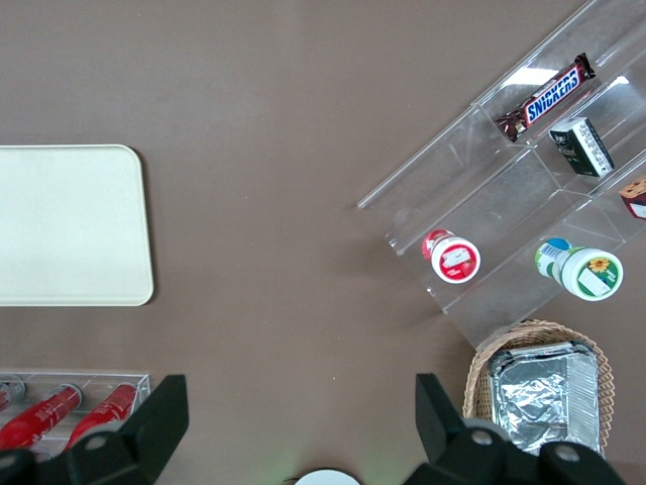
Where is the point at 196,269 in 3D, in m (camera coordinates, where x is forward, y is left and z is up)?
(0.625, 0.207, -0.046)

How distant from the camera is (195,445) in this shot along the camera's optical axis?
70.0cm

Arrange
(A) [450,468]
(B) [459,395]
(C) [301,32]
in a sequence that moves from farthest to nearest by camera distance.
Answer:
(B) [459,395] > (C) [301,32] > (A) [450,468]

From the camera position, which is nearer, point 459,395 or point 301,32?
point 301,32

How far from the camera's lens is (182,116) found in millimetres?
579

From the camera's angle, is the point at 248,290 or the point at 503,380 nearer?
the point at 503,380

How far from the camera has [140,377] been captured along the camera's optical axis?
0.68 metres

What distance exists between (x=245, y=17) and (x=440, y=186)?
1.179 feet

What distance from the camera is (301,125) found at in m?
0.58

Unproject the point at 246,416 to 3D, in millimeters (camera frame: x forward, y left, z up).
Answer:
(680, 139, -300)

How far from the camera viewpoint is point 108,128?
586 mm

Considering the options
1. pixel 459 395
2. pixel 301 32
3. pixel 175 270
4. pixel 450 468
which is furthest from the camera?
pixel 459 395

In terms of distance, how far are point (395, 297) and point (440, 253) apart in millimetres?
213

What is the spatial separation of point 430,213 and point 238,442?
1.646 feet

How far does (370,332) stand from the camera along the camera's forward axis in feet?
2.11

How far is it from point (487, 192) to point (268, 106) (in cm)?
34.0

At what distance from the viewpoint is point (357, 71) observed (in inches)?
22.04

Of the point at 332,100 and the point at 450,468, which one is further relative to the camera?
the point at 332,100

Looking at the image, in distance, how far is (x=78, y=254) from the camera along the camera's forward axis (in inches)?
24.63

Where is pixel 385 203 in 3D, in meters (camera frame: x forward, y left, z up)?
(0.598, -0.083, 0.054)

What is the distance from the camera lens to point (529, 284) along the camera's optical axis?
56.2cm

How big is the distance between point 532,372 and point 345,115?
1.454 ft

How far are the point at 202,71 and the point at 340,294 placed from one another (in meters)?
0.38
